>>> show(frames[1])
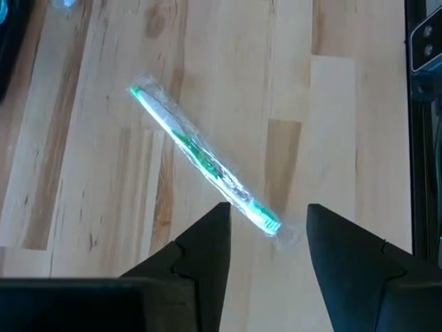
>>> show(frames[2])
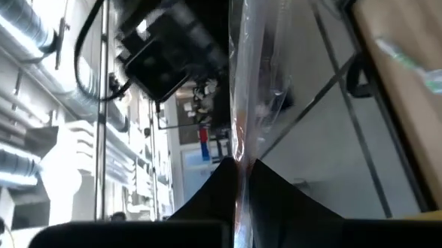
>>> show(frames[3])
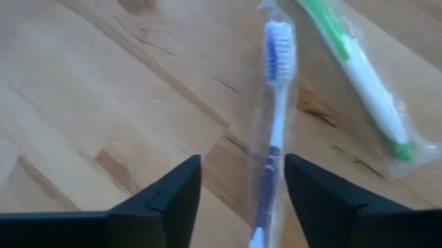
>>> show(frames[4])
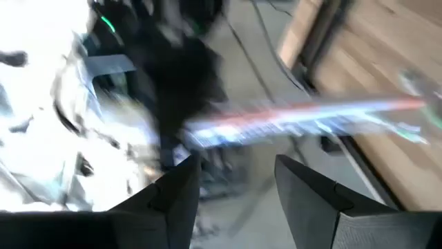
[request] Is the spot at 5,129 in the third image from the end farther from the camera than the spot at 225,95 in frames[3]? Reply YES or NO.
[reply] YES
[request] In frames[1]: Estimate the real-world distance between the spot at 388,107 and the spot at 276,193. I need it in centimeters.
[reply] 13.6
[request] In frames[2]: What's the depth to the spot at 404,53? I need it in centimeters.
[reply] 44.0
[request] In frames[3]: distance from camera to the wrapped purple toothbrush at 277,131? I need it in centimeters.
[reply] 12.9
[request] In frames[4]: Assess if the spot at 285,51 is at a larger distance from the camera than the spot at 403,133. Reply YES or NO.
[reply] YES
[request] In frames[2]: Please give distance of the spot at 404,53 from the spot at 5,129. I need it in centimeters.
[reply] 304.9
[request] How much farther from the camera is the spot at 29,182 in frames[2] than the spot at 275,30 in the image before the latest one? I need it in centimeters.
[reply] 213.1
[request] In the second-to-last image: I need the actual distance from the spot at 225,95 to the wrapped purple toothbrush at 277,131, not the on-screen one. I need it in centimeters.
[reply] 3.7
